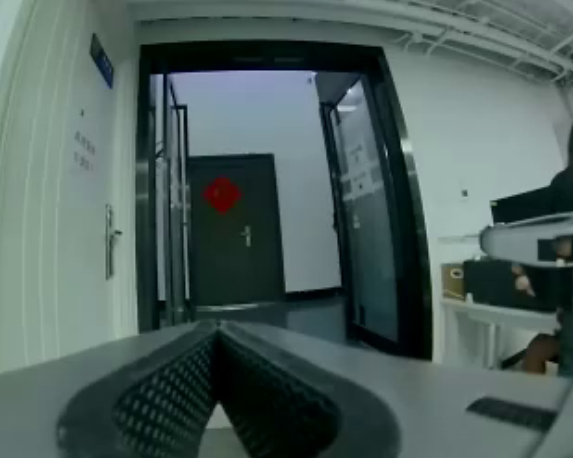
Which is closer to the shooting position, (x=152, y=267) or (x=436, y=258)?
(x=152, y=267)

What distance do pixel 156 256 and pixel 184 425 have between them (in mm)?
1690

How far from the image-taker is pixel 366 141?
2.34m

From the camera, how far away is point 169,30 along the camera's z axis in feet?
5.48

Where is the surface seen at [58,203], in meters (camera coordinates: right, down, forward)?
(-0.693, -0.057, 0.678)

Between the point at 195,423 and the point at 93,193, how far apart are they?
116.6 cm

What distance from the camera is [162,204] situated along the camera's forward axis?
5.498ft

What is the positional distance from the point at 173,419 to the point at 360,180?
101.87 inches

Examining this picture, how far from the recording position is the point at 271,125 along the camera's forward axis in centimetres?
481.2

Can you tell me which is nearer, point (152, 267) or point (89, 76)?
point (89, 76)

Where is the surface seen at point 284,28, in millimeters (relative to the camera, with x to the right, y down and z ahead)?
(60, -1583, 1918)

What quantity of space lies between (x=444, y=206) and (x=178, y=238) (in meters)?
2.13

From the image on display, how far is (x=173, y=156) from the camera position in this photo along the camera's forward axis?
2.07 meters

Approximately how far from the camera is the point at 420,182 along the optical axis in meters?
2.10

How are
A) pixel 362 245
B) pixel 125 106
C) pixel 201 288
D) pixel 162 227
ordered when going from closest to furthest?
1. pixel 125 106
2. pixel 162 227
3. pixel 362 245
4. pixel 201 288

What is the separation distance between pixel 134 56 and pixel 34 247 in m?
1.56

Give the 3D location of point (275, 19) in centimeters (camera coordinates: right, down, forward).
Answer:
(-0.8, -168.3, 190.7)

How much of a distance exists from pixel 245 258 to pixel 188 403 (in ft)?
14.72

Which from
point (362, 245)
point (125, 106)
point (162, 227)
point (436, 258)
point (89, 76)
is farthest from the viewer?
point (362, 245)

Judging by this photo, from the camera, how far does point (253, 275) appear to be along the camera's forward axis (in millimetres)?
4518

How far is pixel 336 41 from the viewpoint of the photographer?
2029 mm

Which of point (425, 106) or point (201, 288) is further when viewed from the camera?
point (201, 288)

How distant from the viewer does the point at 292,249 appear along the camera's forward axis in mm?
4715
